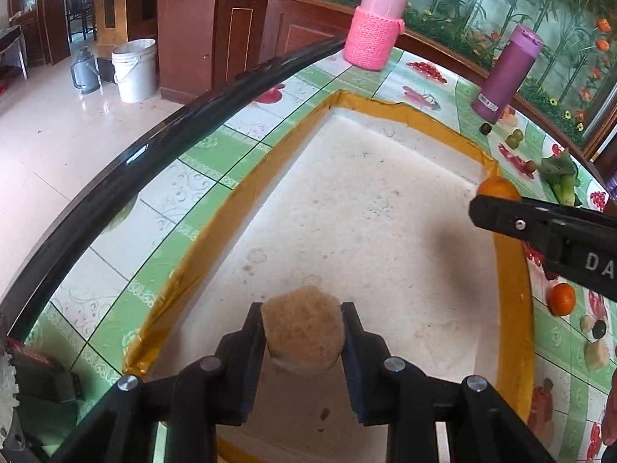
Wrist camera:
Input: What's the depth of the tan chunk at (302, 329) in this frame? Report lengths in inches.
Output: 3.8 in
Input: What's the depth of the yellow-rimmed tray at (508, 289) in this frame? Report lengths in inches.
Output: 6.2 in
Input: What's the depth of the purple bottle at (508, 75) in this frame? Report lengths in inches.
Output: 13.1 in
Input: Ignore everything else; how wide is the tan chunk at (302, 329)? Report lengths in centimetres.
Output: 2.8 cm
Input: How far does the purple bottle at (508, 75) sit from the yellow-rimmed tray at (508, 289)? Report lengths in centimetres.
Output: 43.5 cm
